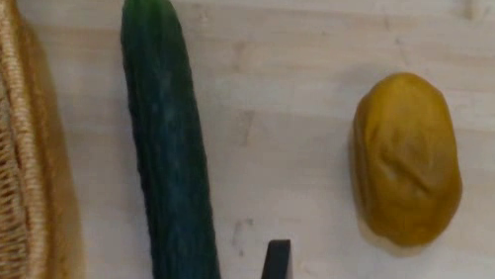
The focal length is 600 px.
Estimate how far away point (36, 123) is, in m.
0.350
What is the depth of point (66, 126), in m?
0.407
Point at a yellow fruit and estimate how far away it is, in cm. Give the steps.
Position in the image: (407, 181)
Edges: (391, 75), (416, 244)
Apparent size = sqrt((416 - 391)^2 + (244 - 75)^2) = 171 px
True size: about 9.7 cm
Distance from the camera = focal length * true size / apparent size = 600 * 9.7 / 171 = 34.0 cm
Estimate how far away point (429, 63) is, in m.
0.392
